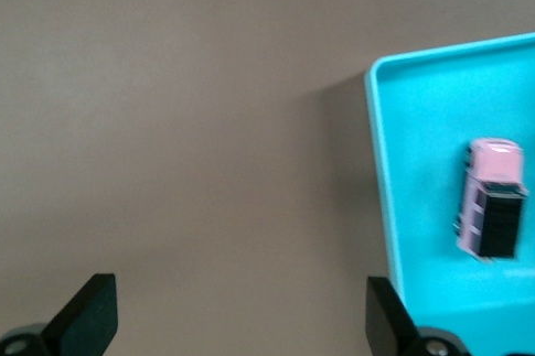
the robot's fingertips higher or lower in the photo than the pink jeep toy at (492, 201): Lower.
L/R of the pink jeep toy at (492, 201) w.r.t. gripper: Right.
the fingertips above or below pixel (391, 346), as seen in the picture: Above.
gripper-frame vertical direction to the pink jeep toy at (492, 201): Down.
